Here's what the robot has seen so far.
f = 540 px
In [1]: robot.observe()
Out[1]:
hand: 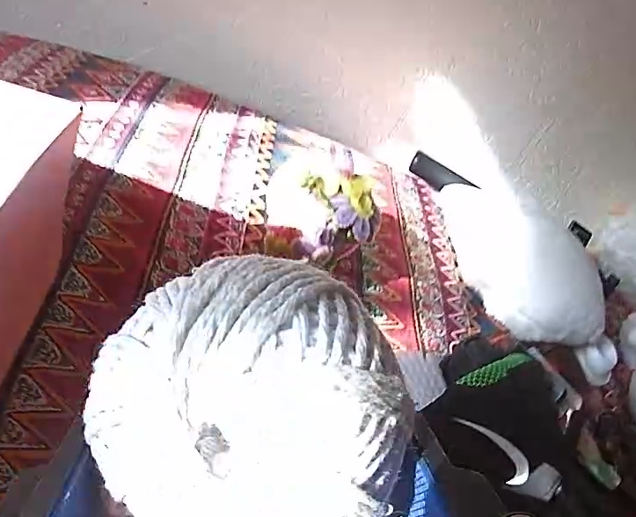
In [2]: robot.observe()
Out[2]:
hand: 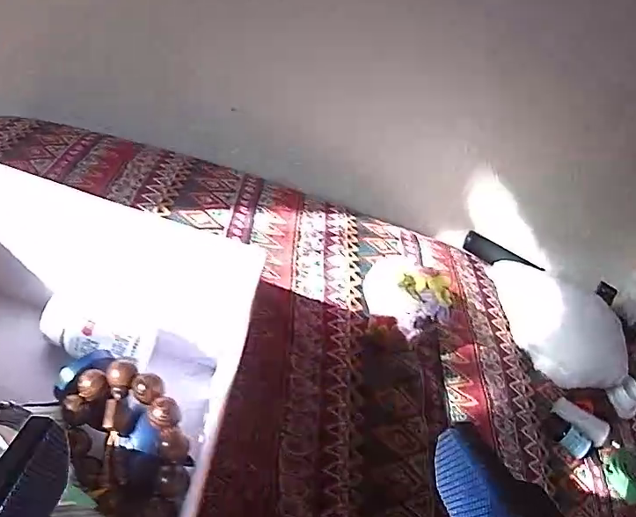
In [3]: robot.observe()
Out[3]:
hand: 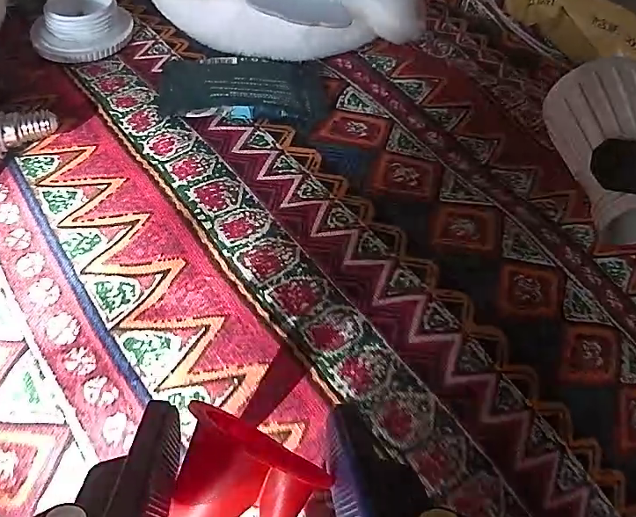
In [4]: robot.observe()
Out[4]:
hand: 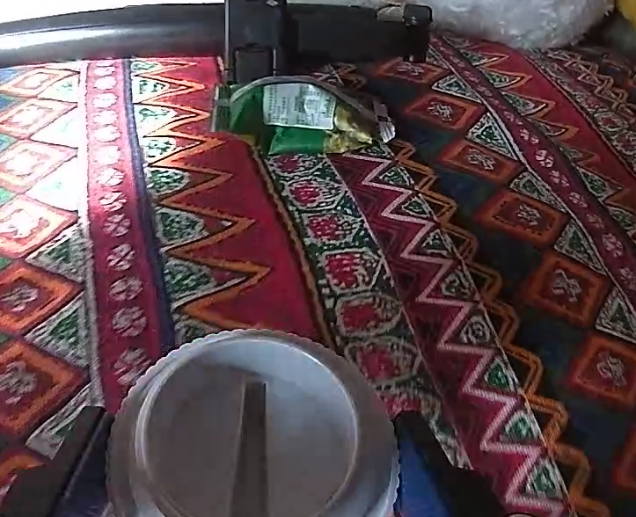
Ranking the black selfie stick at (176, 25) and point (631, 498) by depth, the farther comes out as the black selfie stick at (176, 25).
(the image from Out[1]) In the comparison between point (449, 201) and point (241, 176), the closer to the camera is point (241, 176).
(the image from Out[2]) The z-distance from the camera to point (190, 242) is 34.8 cm.
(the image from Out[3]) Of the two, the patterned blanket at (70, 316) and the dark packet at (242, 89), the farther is the dark packet.
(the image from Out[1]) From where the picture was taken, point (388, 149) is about 67.4 cm away.
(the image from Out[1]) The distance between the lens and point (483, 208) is 52.2 cm.
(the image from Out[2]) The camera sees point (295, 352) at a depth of 47.6 cm.
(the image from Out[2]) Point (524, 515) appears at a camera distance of 8.2 cm.
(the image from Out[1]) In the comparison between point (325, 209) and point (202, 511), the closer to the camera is point (202, 511).
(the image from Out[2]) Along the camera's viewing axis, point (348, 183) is 75.5 cm out.
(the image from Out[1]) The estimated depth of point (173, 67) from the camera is 60.8 cm.
